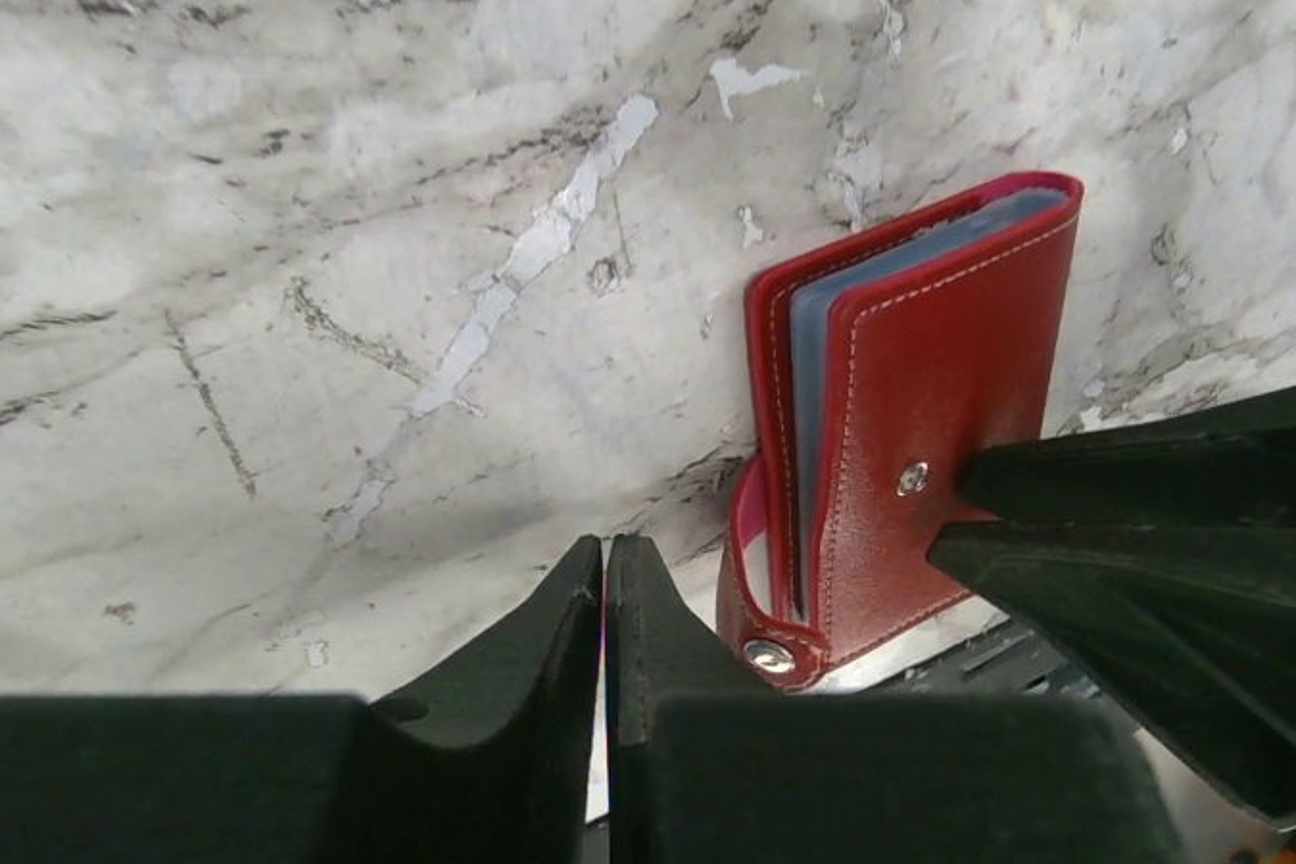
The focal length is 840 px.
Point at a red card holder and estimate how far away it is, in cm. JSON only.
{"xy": [943, 333], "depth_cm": 15.8}
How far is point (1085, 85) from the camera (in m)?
0.18
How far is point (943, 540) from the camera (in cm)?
17.9
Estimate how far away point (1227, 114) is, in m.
0.21
